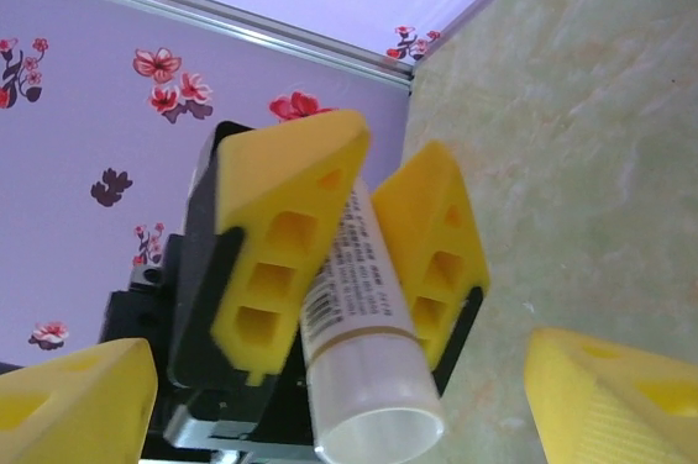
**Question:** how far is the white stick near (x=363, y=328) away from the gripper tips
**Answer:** 7 mm

